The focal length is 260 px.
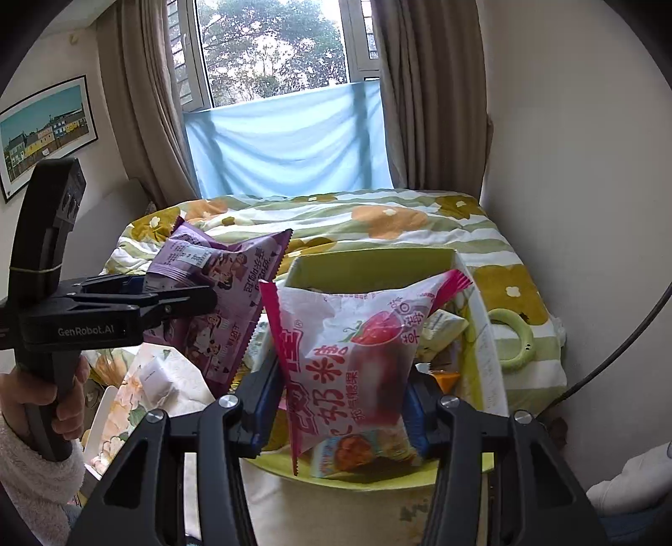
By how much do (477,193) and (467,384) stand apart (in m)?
1.35

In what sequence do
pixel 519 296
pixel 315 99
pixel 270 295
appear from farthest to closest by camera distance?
pixel 315 99 > pixel 519 296 > pixel 270 295

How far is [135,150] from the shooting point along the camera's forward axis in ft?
3.56

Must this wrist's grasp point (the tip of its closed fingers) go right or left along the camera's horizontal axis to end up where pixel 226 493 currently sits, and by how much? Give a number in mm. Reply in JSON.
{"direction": "left", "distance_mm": 27}

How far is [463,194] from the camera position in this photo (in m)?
1.18

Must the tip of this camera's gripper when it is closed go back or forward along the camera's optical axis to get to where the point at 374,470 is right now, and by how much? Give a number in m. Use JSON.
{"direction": "forward", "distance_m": 0.076}

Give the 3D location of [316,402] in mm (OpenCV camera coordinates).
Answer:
(-9, 46, 96)

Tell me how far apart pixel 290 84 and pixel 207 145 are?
2.159 feet

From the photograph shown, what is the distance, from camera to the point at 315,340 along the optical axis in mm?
95

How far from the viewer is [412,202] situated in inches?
44.68

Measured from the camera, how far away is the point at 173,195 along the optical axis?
1.34 meters

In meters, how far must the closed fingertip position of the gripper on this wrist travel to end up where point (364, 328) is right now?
0.04

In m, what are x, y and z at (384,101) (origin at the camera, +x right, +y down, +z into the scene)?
(0.226, -0.906, 1.004)

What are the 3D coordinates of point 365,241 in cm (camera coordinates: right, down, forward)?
(10.1, -16.6, 93.1)

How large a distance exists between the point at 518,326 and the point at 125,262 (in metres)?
1.53

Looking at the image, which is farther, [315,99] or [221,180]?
[221,180]

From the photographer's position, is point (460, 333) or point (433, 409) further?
point (460, 333)

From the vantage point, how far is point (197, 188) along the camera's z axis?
4.738ft

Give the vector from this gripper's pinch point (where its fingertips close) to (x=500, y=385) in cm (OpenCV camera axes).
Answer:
(15.6, 5.9, 7.1)

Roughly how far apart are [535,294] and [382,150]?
3.810 ft

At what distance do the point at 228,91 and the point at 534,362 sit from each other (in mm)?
1878

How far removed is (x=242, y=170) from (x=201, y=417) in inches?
67.08

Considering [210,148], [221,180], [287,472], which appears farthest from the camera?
[221,180]

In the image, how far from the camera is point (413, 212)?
3.202 feet

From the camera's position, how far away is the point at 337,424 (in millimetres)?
99

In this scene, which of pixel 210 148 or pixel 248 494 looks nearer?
pixel 248 494

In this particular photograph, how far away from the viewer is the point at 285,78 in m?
1.08
